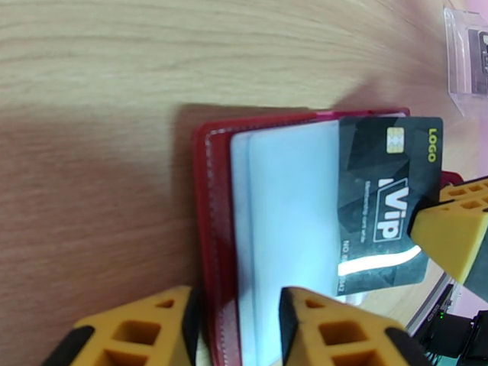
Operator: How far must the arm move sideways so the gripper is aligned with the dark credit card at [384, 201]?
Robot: 64 mm to the right or so.
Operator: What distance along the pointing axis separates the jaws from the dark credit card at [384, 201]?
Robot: It's 43 mm.
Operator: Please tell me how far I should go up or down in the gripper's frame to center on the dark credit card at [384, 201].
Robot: Go 2 mm up.
